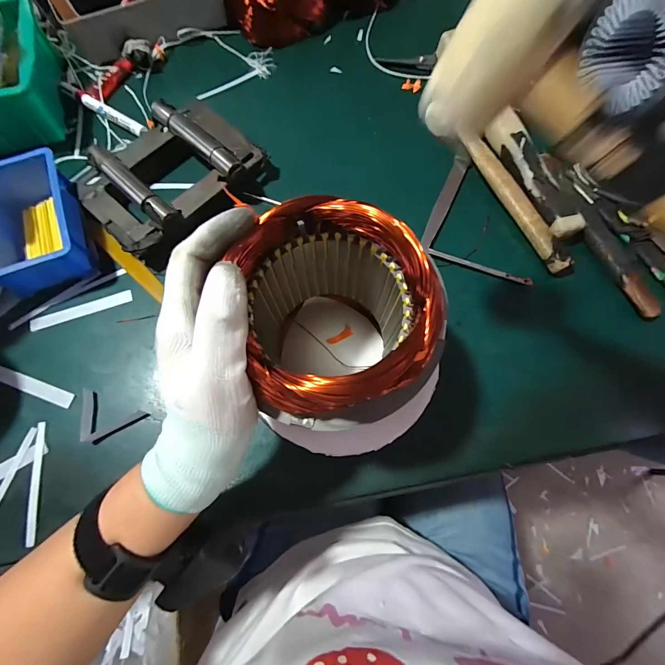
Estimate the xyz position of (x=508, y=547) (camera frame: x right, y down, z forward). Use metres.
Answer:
(0.253, 0.309, 0.492)

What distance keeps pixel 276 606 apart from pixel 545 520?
1054 millimetres

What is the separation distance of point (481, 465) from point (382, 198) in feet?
1.156

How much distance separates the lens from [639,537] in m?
1.039

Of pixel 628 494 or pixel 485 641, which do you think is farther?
pixel 628 494

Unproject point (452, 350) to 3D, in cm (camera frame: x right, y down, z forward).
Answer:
(13.1, 2.0, 37.3)

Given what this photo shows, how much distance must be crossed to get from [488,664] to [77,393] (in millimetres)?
416

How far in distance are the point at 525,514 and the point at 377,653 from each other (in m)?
1.055

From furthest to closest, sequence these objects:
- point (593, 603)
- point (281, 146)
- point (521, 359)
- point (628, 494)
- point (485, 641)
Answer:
point (628, 494), point (593, 603), point (281, 146), point (521, 359), point (485, 641)

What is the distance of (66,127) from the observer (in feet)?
1.549

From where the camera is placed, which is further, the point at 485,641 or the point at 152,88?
the point at 152,88

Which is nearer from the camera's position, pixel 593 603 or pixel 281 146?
pixel 281 146

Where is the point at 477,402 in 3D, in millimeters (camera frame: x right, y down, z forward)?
(149, 72, 353)

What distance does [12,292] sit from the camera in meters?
0.392

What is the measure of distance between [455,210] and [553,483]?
104.3 cm

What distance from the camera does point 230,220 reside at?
0.202 m

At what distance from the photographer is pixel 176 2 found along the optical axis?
19.35 inches

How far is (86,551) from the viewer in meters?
0.208

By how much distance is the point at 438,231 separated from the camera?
1.365ft

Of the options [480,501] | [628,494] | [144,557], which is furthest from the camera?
[628,494]

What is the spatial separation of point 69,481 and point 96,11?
0.596 metres

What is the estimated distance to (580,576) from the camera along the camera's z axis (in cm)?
100.1

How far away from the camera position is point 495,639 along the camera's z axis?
0.901 ft
